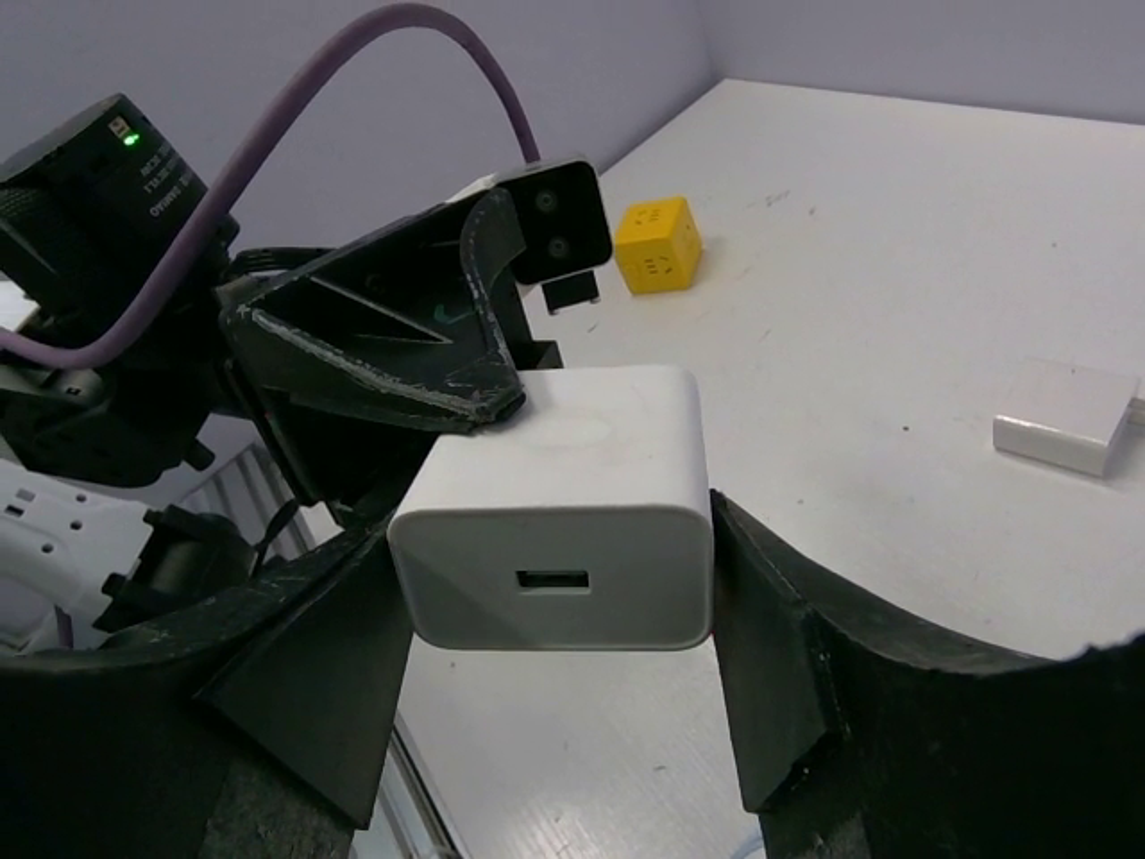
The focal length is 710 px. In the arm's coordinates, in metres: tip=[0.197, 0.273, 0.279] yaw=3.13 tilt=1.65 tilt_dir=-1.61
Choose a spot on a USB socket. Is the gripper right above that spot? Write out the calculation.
USB socket: pixel (553, 582)
Spot straight below the gripper: (561, 513)
Offset right in the picture: about 0.006 m
Offset up in the picture: about -0.027 m
Picture right, in the arm's axes = (cos(yaw), sin(yaw)) = (cos(3.13), sin(3.13)) = (-1.000, 0.012)
Picture up, in the arm's axes = (-sin(yaw), cos(yaw)) = (-0.012, -1.000)
Move = offset right * picture right + offset up * picture up = 0.006 * (-1.000, 0.012) + (-0.027) * (-0.012, -1.000) = (-0.006, 0.027) m
Goal = tip + move = (0.197, 0.273) + (-0.006, 0.027) = (0.191, 0.300) m
Length of the move = sqrt((-0.006)^2 + 0.027^2) = 0.028 m
Lined up (within 0.02 m)? 0.028 >= 0.02, so no
